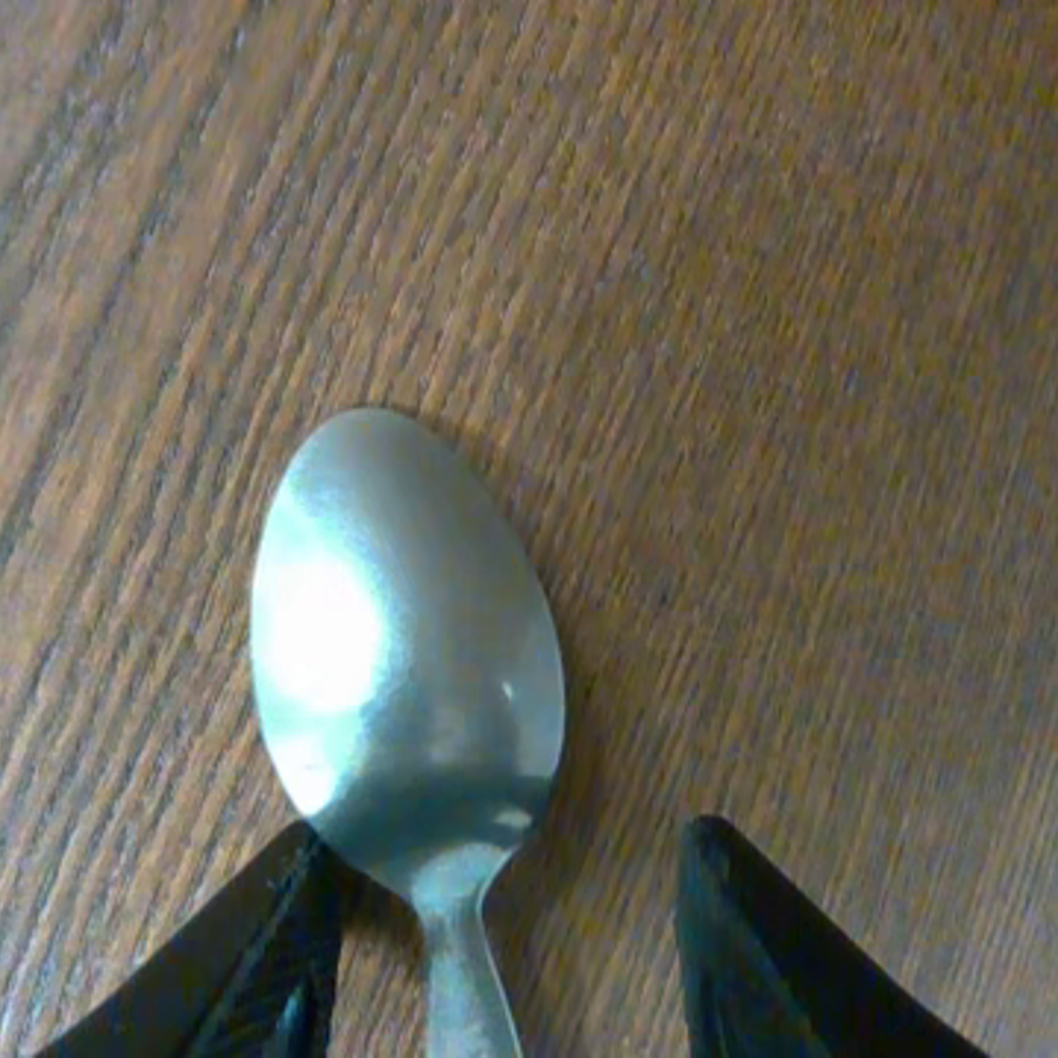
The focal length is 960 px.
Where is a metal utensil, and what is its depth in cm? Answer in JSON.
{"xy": [404, 633], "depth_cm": 9.3}
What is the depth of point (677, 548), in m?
0.107
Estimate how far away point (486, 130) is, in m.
0.097
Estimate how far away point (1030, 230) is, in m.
0.115
